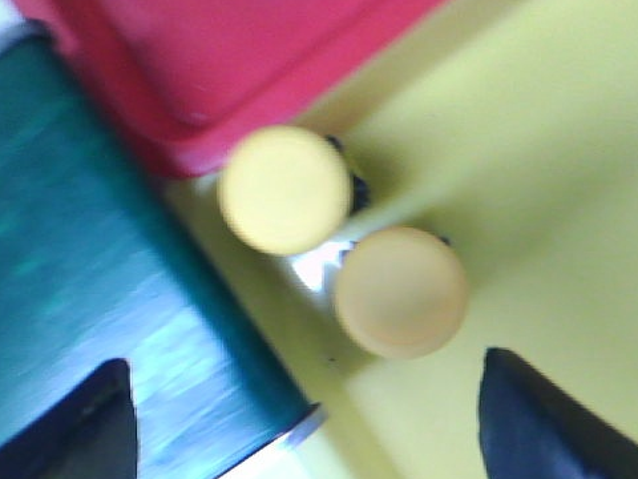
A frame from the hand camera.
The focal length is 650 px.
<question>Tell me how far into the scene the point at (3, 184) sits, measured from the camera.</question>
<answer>Roughly 21.2 cm.</answer>
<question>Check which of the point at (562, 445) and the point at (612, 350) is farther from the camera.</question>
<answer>I think the point at (612, 350).</answer>
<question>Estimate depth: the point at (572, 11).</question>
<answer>Somewhere near 25.6 cm.</answer>
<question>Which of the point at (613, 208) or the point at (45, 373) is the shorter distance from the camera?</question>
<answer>Should be the point at (45, 373).</answer>
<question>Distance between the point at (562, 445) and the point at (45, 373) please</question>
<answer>17.6 cm</answer>
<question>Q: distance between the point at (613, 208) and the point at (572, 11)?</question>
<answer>Looks like 7.8 cm.</answer>
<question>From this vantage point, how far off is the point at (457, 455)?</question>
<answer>Maybe 26.5 cm.</answer>
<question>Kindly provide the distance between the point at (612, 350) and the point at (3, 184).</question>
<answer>approx 22.8 cm</answer>
